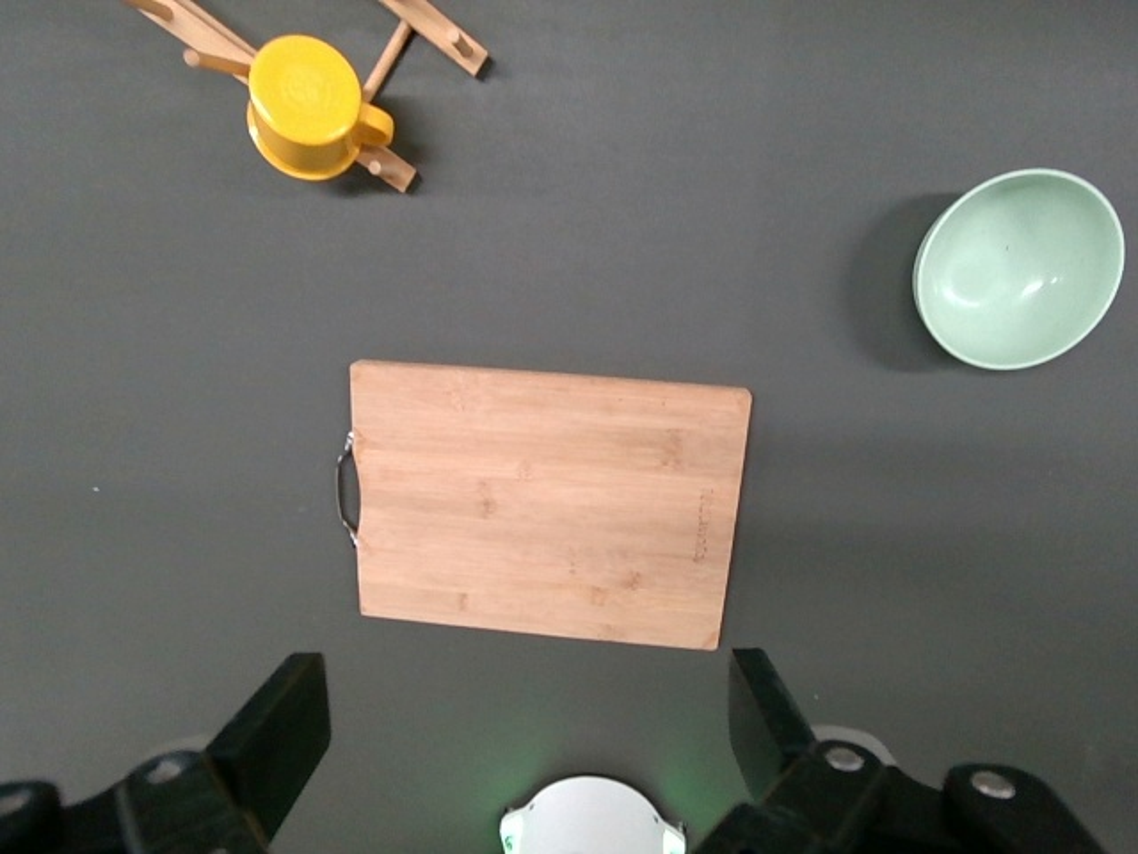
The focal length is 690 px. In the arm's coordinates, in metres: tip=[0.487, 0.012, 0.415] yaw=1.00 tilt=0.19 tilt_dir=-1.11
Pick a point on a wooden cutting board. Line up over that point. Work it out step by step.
Wooden cutting board: pixel (559, 506)
Going straight down, the gripper lands at: (611, 384)
Offset right in the image ~ -0.046 m
Offset up in the image ~ -0.104 m
Image right, in the arm's axes = (cos(yaw), sin(yaw)) = (cos(1.00), sin(1.00)) = (0.540, 0.841)
Image up, in the arm's axes = (-sin(yaw), cos(yaw)) = (-0.841, 0.540)
Move = offset right * image right + offset up * image up = -0.046 * (0.540, 0.841) + (-0.104) * (-0.841, 0.540) = (0.063, -0.095) m
Goal = tip + move = (0.487, 0.012) + (0.063, -0.095) = (0.550, -0.083) m
Distance to move = sqrt(0.063**2 + (-0.095)**2) = 0.114 m
Lined up to begin with (within 0.02 m)? 0.114 >= 0.02, so no
